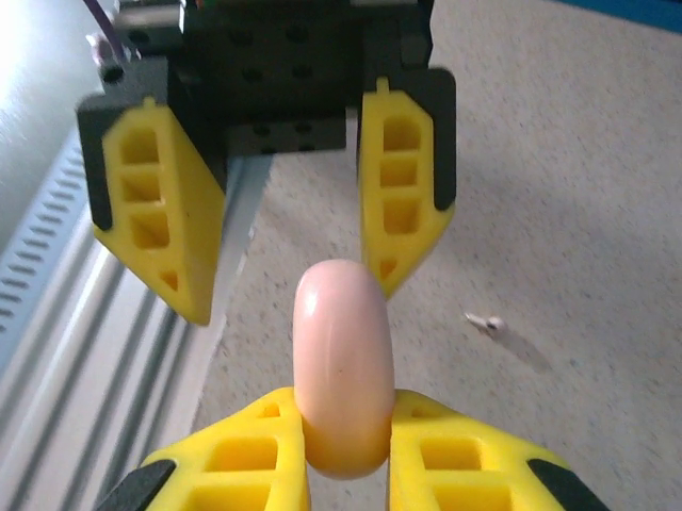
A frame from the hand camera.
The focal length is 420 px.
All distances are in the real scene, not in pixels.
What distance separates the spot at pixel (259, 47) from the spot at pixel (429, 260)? 260 mm
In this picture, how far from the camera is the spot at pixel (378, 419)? 78 mm
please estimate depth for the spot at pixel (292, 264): 337 mm
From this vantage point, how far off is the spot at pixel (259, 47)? 125 mm
